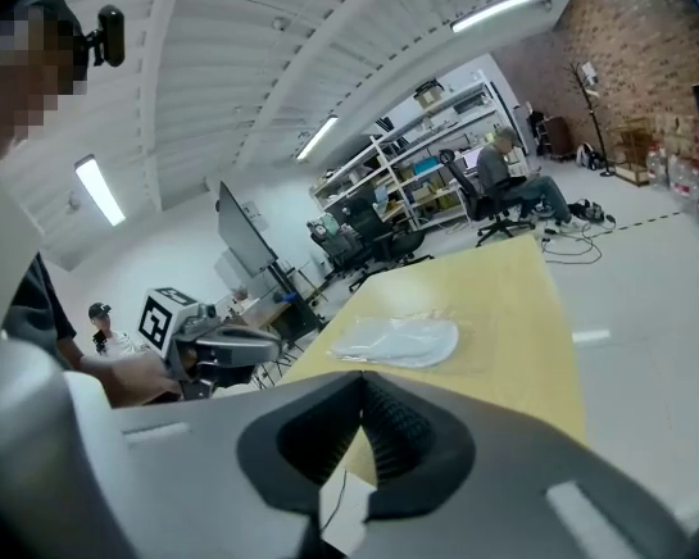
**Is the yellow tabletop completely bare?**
No, something is on it.

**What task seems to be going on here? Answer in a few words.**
Handling a plastic-wrapped item with grippers

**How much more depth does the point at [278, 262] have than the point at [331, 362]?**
9.5 feet

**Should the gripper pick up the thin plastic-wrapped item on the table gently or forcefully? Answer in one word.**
Gently

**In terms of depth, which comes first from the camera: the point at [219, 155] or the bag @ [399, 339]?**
The bag @ [399, 339]

